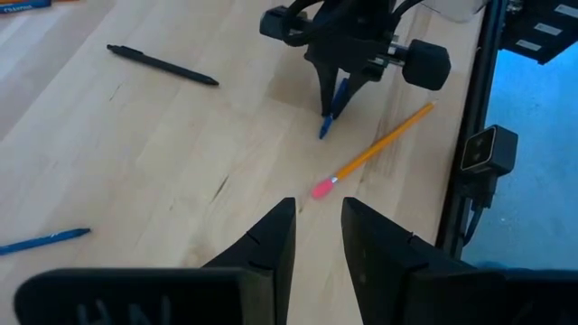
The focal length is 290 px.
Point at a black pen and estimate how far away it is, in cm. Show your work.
Pixel: (123, 51)
Edge pixels: (108, 46), (218, 84)
Apparent size = √((218 - 108)² + (84 - 46)²) = 116 px
Real size ≈ 14.6 cm
Distance = focal length · real size / apparent size = 290 · 14.6 / 116 = 36.5 cm
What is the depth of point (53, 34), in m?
0.36
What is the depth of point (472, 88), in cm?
38.1
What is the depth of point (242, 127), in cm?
33.8
